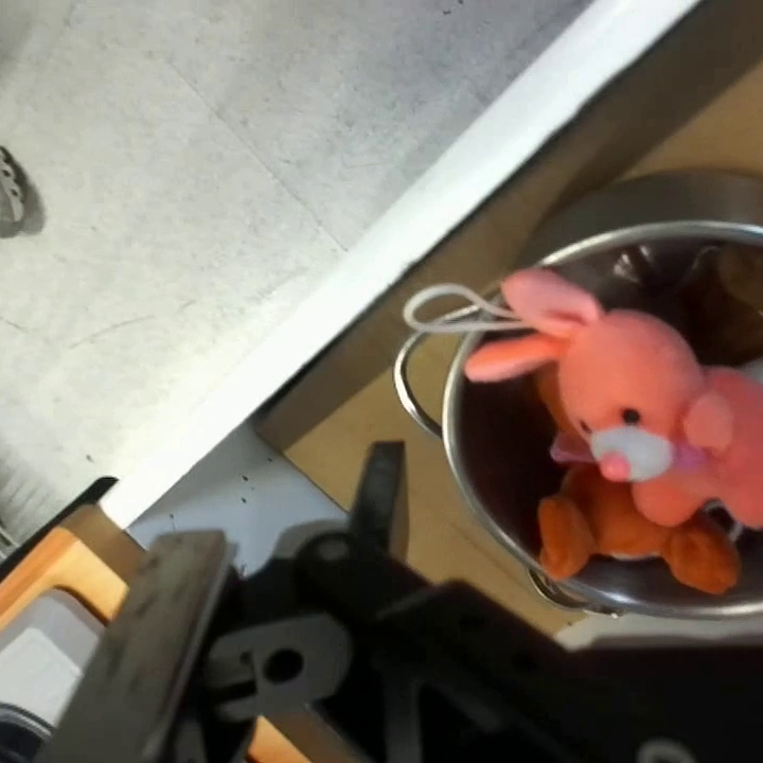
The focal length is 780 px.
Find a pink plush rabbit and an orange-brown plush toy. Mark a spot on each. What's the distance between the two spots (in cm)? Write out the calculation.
Pink plush rabbit: at (689, 432), depth ≈ 18.6 cm
Orange-brown plush toy: at (590, 520), depth ≈ 22.9 cm
Difference in the image plane ≈ 3.4 cm
Depth difference = 22.9 − 18.6 = 4.3 cm
Total distance = √(difference in the image plane² + depth difference²) = √(3.4² + 4.3²) = 5.5 cm
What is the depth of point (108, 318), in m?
0.990
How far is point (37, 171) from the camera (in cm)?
90.5
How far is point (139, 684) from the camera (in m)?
0.084
